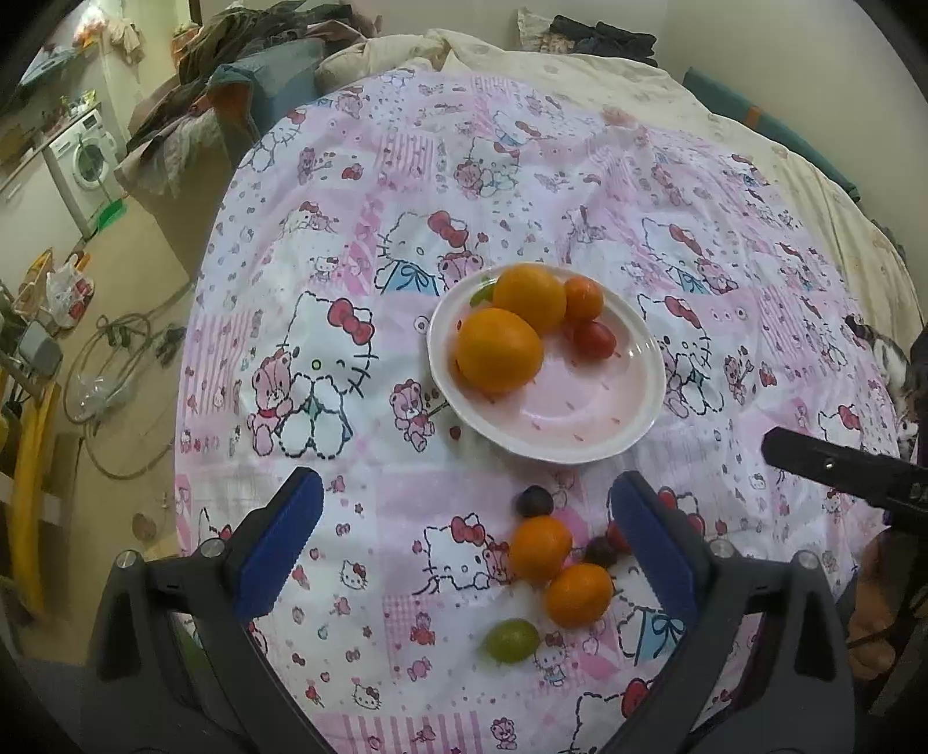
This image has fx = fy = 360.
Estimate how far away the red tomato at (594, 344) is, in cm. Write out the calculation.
Actual span ≈ 3.2 cm
Opposite edges: (594, 321), (594, 359)
Span in the image = 359 - 321 = 38 px
Depth = focal length × actual span / span in the image = 360 × 3.2 / 38 = 30.3 cm
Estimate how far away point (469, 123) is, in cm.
45.9
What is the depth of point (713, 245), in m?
0.39
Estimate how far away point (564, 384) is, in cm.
28.6
